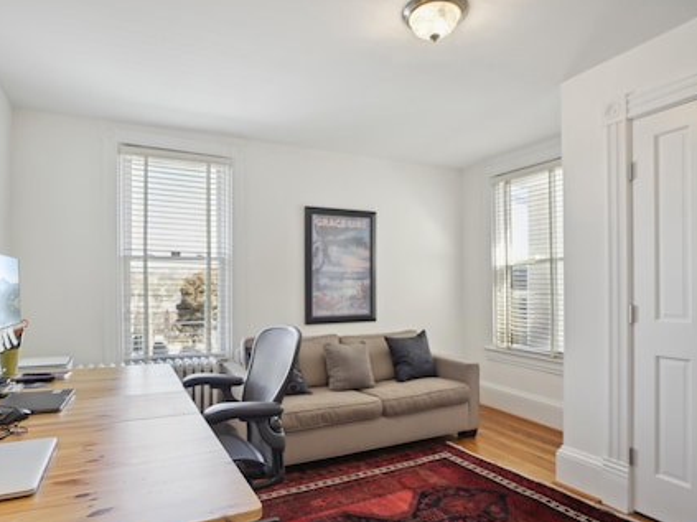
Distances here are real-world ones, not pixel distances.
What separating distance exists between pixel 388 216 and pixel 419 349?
4.68 ft

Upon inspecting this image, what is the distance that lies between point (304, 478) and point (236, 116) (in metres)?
2.60

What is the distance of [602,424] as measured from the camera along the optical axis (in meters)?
2.45

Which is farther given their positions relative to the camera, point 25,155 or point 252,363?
point 25,155

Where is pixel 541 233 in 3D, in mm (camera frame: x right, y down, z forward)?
(1743, -237, 4059)

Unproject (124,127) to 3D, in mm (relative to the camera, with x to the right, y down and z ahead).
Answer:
(-1737, -1019, 3328)

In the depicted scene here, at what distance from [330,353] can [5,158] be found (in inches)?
103

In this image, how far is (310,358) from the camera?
3.38 metres

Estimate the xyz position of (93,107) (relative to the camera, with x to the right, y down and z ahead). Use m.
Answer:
(-1.82, -1.08, 3.06)

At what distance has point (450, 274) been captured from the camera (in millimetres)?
4775

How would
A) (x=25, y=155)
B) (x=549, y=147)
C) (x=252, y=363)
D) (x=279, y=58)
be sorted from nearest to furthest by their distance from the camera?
(x=252, y=363) < (x=279, y=58) < (x=25, y=155) < (x=549, y=147)

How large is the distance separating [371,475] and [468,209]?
3.09m

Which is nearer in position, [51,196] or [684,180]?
[684,180]

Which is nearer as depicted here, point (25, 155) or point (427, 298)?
point (25, 155)

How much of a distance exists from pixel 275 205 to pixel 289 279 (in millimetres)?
668

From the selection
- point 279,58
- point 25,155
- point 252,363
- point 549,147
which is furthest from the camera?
point 549,147

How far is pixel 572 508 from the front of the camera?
2.29 metres

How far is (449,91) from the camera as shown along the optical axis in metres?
3.01

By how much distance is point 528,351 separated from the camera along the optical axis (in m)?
4.07

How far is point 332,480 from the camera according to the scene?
2.60 m

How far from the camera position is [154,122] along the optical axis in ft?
11.0

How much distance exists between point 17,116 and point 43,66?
0.77m

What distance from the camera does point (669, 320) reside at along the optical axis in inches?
88.5
